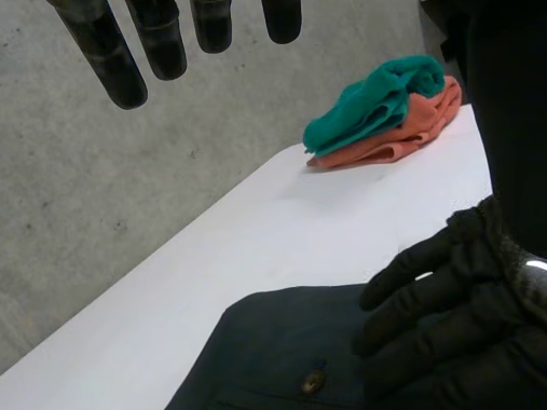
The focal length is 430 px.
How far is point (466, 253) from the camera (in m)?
0.21
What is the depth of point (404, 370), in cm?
19.8
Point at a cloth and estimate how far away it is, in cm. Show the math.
Location: (370, 107)
Edges: (307, 148), (438, 63)
Size in the image = √((438 - 307)² + (148 - 63)²) = 156 px
Real size ≈ 23.6 cm
Distance from the camera = focal length × real size / size in the image = 430 × 23.6 / 156 = 65.1 cm
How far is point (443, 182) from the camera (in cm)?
51.0
